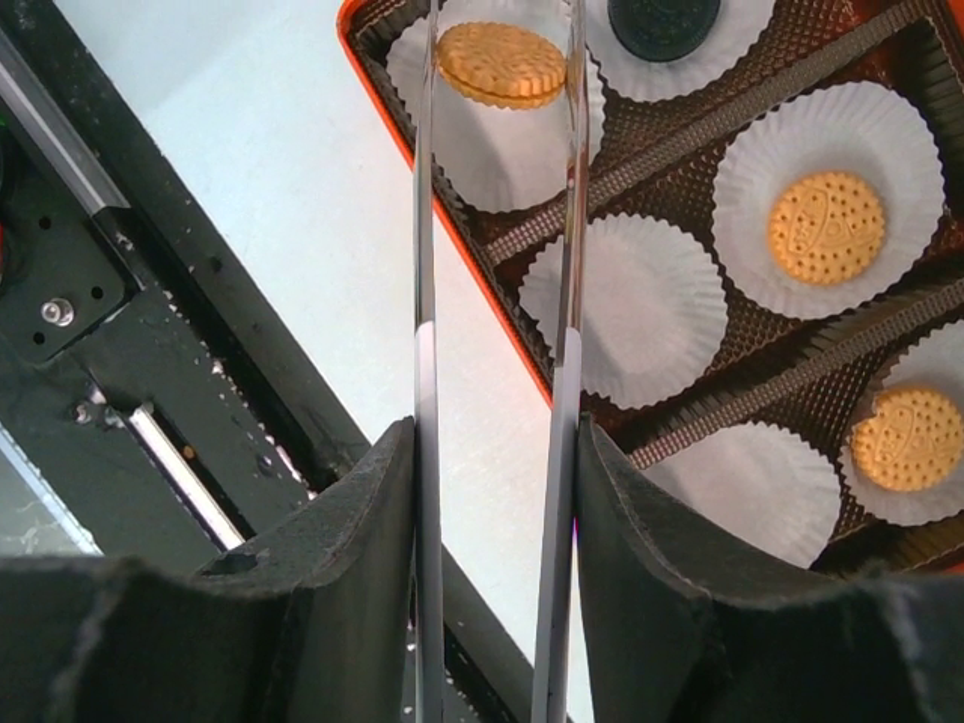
- How far should the jaws open to grab the tan cookie seen at x=826, y=226?
(1) 4.8 centimeters
(2) 20.7 centimeters
(3) 10.0 centimeters
- 1
- Camera distance of the tan cookie seen at x=826, y=226?
(1) 43.8 centimeters
(2) 108.8 centimeters
(3) 69.1 centimeters
(4) 27.8 centimeters
- 4
